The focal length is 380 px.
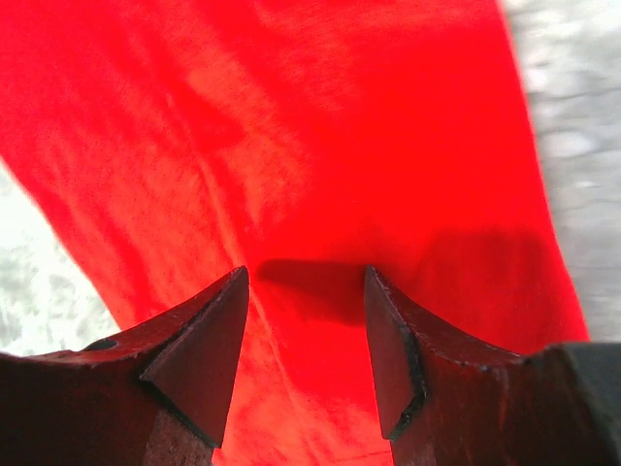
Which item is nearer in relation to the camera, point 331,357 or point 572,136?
point 572,136

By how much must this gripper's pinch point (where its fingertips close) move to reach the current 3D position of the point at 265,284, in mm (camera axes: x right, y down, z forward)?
(-17, 4, 12)

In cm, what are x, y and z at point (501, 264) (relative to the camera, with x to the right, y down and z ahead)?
(6.4, 1.2, 13.3)

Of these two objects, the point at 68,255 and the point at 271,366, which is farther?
the point at 68,255

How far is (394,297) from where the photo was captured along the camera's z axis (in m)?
0.109

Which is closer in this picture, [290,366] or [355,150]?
[355,150]

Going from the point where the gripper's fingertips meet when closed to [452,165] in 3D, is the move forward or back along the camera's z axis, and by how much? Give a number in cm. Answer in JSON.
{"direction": "back", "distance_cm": 2.1}

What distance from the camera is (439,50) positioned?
0.391ft

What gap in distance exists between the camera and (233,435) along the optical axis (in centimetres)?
19.2

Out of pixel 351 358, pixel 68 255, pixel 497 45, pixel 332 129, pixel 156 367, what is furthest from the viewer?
pixel 68 255

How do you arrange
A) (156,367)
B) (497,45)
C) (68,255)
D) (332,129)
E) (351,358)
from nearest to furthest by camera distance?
(156,367) < (497,45) < (332,129) < (351,358) < (68,255)

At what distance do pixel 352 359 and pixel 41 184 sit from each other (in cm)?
17.0

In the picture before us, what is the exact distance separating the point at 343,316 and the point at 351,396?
4.1 cm

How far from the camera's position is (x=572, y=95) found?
109 millimetres

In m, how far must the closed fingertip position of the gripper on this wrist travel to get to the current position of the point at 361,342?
0.038

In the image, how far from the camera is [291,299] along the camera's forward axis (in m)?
0.161

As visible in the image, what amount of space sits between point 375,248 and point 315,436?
0.101 metres

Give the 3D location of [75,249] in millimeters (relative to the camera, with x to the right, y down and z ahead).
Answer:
(-123, 10, 191)

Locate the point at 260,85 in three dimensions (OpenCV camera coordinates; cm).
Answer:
(-2.1, -5.2, 13.7)

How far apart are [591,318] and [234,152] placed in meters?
0.142

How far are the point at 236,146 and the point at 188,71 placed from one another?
3.3cm

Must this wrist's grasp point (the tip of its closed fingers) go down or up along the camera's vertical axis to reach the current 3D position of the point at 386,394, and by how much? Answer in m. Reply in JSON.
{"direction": "down", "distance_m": 0.024}

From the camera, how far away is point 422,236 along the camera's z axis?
0.137m

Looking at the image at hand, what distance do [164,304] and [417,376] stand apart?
14.5 centimetres

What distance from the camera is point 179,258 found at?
6.73 inches

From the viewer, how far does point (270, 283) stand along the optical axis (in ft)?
0.526

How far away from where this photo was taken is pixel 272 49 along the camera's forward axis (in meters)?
0.132
